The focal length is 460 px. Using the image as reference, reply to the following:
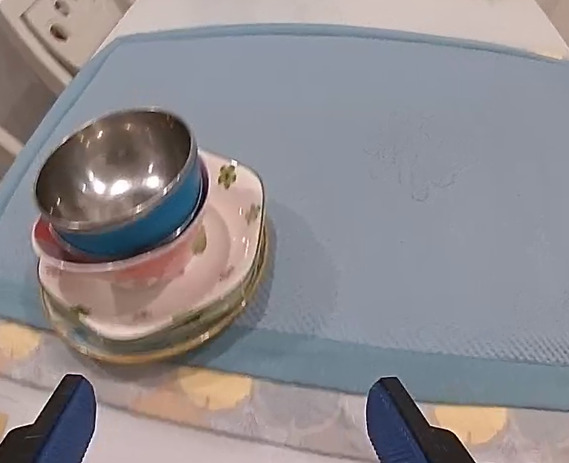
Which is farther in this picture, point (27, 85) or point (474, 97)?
point (27, 85)

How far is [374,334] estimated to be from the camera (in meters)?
0.34

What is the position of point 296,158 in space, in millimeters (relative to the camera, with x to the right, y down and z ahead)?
(13, -73, 457)

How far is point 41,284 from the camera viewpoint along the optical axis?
1.073ft

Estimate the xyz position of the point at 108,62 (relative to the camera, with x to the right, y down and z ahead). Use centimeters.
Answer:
(-25.7, -26.1, 62.1)

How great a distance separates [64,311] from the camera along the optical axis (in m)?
0.32

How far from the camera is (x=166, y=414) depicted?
31.4cm

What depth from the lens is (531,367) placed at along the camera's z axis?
0.30m

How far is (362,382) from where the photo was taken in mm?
314

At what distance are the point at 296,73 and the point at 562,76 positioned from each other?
1.227 ft

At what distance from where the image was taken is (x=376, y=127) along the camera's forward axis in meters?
0.48

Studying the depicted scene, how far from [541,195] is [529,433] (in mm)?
233

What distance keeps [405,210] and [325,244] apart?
0.08 metres

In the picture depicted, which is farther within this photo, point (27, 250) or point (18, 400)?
point (27, 250)

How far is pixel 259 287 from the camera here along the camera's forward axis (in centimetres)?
36.8

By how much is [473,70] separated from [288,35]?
0.26m

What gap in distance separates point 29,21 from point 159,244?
606 millimetres

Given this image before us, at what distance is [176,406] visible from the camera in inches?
12.47

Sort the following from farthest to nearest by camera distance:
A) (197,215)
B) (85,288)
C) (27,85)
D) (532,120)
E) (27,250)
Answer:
(27,85), (532,120), (27,250), (85,288), (197,215)

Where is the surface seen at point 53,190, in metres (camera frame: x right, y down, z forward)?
(-0.165, -0.032, 0.300)

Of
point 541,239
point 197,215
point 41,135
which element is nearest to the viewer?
point 197,215

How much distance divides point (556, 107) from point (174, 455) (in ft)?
1.84

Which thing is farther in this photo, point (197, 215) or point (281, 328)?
point (281, 328)
